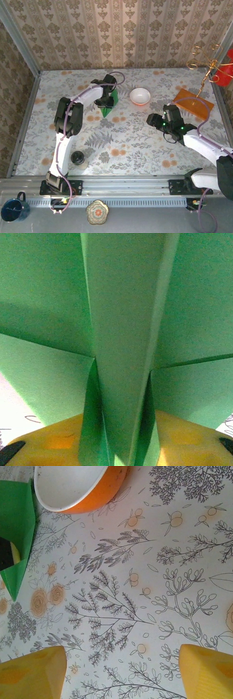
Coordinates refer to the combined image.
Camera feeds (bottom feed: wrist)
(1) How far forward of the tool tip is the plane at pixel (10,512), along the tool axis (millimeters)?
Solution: approx. 256 mm
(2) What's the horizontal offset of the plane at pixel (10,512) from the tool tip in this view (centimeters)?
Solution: left by 17.8 cm
